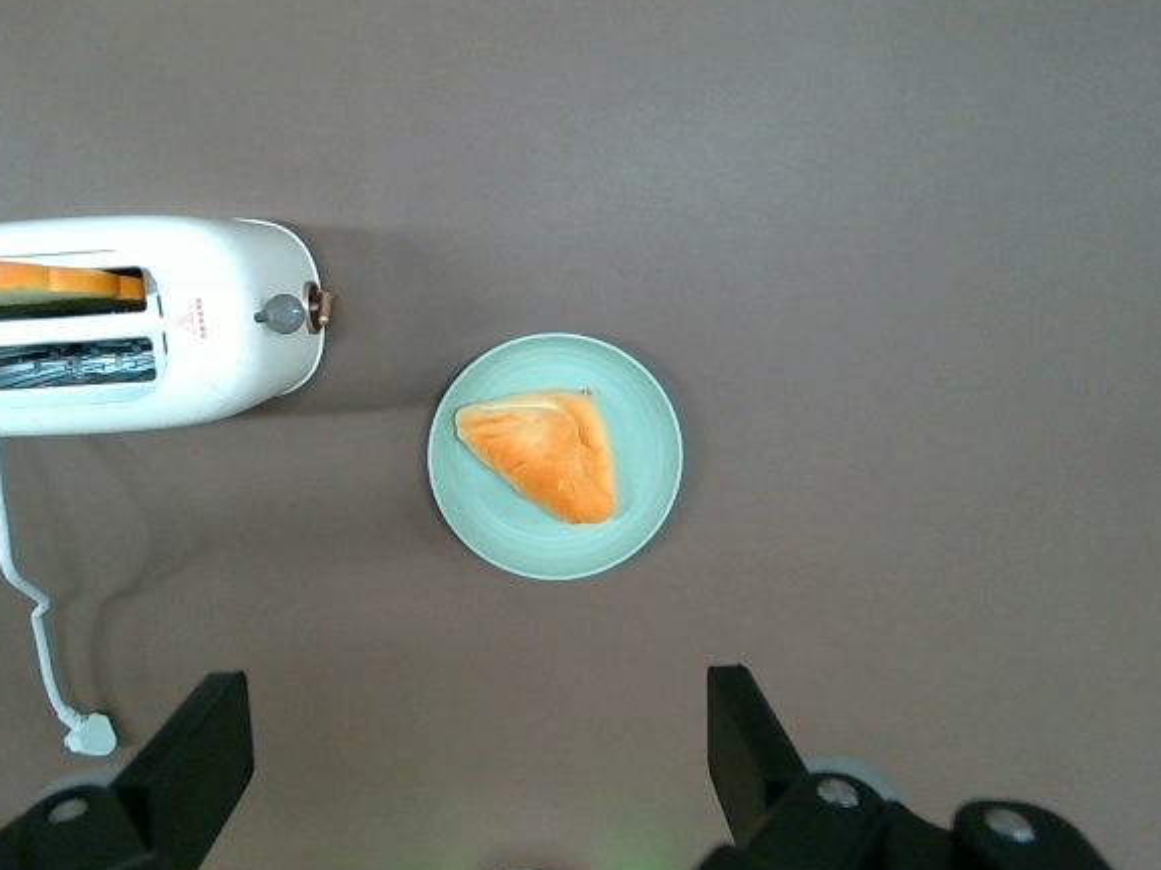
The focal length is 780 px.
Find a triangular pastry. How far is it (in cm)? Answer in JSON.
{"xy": [545, 452], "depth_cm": 58.3}
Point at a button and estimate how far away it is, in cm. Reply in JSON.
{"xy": [285, 313], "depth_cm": 47.0}
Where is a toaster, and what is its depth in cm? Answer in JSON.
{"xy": [103, 321], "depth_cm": 46.0}
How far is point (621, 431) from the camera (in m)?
0.62
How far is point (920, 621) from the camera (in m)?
0.66
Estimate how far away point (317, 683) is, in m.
0.67
